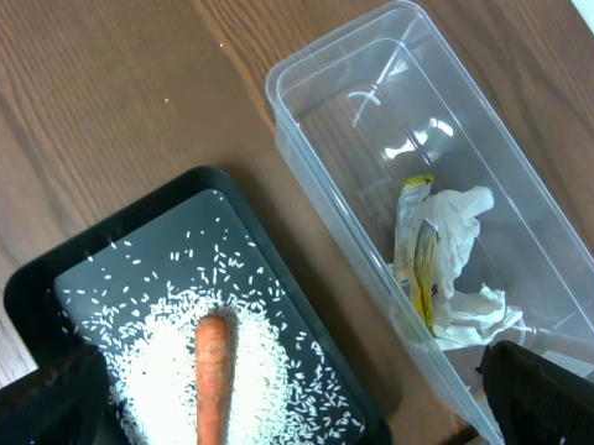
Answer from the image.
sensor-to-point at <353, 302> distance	0.355 m
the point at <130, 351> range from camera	0.323 m
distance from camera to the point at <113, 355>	0.322 m
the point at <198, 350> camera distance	0.314 m
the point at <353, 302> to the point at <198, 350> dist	0.137 m
